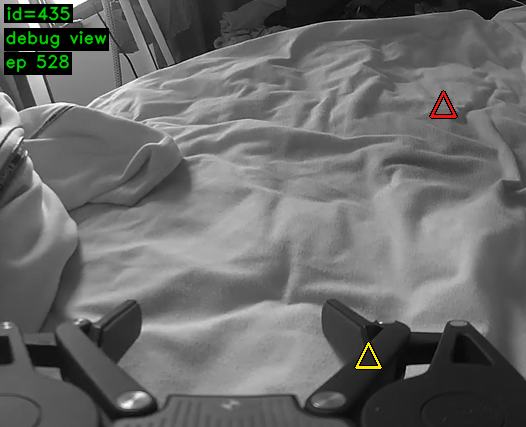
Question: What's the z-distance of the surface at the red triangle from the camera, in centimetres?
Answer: 30.9 cm

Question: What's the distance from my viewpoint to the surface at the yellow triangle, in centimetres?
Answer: 7.6 cm

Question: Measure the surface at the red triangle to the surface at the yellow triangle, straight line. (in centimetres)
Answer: 32.7 cm

